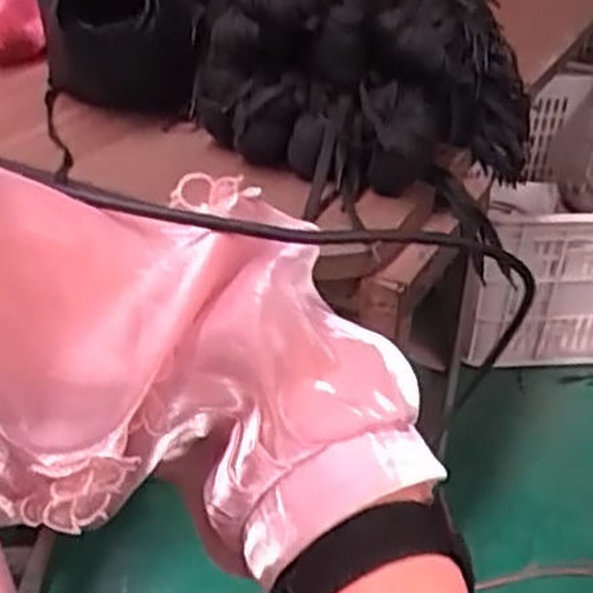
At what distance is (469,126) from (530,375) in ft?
1.820

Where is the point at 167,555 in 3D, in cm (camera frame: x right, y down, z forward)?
(-15.8, 31.5, 101.5)

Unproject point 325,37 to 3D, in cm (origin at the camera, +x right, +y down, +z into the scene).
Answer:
(2.5, -21.7, 73.2)

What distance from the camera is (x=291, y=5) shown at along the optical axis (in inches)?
29.96

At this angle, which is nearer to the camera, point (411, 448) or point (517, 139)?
point (411, 448)

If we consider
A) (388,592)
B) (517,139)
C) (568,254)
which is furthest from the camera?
(568,254)

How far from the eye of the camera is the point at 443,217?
2.531ft

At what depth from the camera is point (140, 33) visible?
83.5 cm

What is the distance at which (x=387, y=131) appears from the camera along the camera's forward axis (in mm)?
704

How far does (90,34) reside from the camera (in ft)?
2.734

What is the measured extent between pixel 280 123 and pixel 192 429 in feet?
1.631

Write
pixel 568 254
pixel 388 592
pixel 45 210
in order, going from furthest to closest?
pixel 568 254 > pixel 45 210 > pixel 388 592

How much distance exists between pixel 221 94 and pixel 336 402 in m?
0.536

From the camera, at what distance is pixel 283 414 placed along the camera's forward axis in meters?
0.286

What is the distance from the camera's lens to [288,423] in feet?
0.938

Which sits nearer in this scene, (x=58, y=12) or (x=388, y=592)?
(x=388, y=592)

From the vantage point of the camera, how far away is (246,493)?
0.291m

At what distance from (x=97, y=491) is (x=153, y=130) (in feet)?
2.030

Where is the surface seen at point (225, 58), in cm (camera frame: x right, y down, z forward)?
(-6.1, -20.5, 76.0)

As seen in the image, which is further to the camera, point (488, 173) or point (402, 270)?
point (488, 173)

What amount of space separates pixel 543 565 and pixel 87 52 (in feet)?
2.531

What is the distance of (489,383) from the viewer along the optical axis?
1.220m

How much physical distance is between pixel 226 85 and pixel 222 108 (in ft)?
0.075
